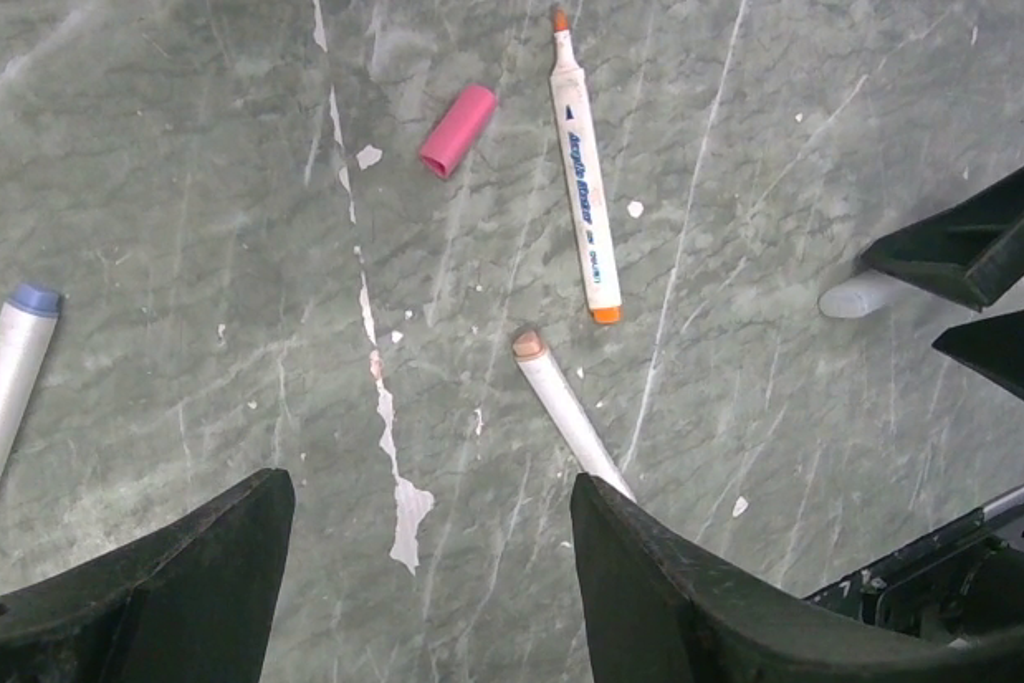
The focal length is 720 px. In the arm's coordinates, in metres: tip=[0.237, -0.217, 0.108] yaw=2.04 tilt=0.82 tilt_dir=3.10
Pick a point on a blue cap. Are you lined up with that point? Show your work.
Blue cap: at (33, 301)
Spot straight below the gripper: (300, 398)
Error right in the picture ≈ -0.074 m
Error up in the picture ≈ 0.034 m
Picture right, in the arm's axes = (cos(yaw), sin(yaw)) = (cos(2.04), sin(2.04)) = (-0.452, 0.892)
Picture up, in the arm's axes = (-sin(yaw), cos(yaw)) = (-0.892, -0.452)
Move = error right · picture right + error up · picture up = -0.074 · (-0.452, 0.892) + 0.034 · (-0.892, -0.452) = (0.003, -0.081) m
New position = tip + move = (0.237, -0.217) + (0.003, -0.081) = (0.240, -0.298) m
Distance to move = √(0.003² + (-0.081)²) = 0.081 m
Lined up (within 0.02 m)? 0.081 ≥ 0.02, so no
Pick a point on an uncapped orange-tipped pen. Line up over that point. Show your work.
Uncapped orange-tipped pen: at (583, 166)
Spot straight below the gripper: (300, 398)
Error right in the picture ≈ 0.103 m
Error up in the picture ≈ 0.079 m
Picture right, in the arm's axes = (cos(yaw), sin(yaw)) = (cos(2.04), sin(2.04)) = (-0.452, 0.892)
Picture up, in the arm's axes = (-sin(yaw), cos(yaw)) = (-0.892, -0.452)
Move = error right · picture right + error up · picture up = 0.103 · (-0.452, 0.892) + 0.079 · (-0.892, -0.452) = (-0.117, 0.056) m
New position = tip + move = (0.237, -0.217) + (-0.117, 0.056) = (0.120, -0.161) m
Distance to move = √((-0.117)² + 0.056²) = 0.130 m
Lined up before the move (within 0.02 m)? 0.130 ≥ 0.02, so no
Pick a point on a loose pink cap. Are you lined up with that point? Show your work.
Loose pink cap: at (459, 131)
Spot straight below the gripper: (300, 398)
Error right in the picture ≈ 0.052 m
Error up in the picture ≈ 0.087 m
Picture right, in the arm's axes = (cos(yaw), sin(yaw)) = (cos(2.04), sin(2.04)) = (-0.452, 0.892)
Picture up, in the arm's axes = (-sin(yaw), cos(yaw)) = (-0.892, -0.452)
Move = error right · picture right + error up · picture up = 0.052 · (-0.452, 0.892) + 0.087 · (-0.892, -0.452) = (-0.101, 0.007) m
New position = tip + move = (0.237, -0.217) + (-0.101, 0.007) = (0.136, -0.210) m
Distance to move = √((-0.101)² + 0.007²) = 0.101 m
Lined up (within 0.02 m)? 0.101 ≥ 0.02, so no
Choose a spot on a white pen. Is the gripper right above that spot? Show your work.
White pen: at (566, 405)
Spot straight below the gripper: (300, 398)
Error right in the picture ≈ 0.102 m
Error up in the picture ≈ -0.010 m
Picture right, in the arm's axes = (cos(yaw), sin(yaw)) = (cos(2.04), sin(2.04)) = (-0.452, 0.892)
Picture up, in the arm's axes = (-sin(yaw), cos(yaw)) = (-0.892, -0.452)
Move = error right · picture right + error up · picture up = 0.102 · (-0.452, 0.892) + (-0.010) · (-0.892, -0.452) = (-0.037, 0.096) m
New position = tip + move = (0.237, -0.217) + (-0.037, 0.096) = (0.200, -0.121) m
Distance to move = √((-0.037)² + 0.096²) = 0.103 m
Lined up (within 0.02 m)? 0.103 ≥ 0.02, so no
